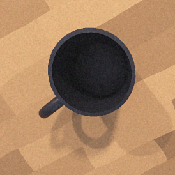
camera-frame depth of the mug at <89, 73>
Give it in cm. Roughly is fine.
approximately 21 cm
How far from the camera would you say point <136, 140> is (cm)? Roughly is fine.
approximately 21 cm
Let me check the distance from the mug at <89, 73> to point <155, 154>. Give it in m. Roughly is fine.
approximately 0.14 m
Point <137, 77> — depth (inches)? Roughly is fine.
approximately 8 in
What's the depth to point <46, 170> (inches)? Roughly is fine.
approximately 9 in
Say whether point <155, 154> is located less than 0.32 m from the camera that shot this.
yep
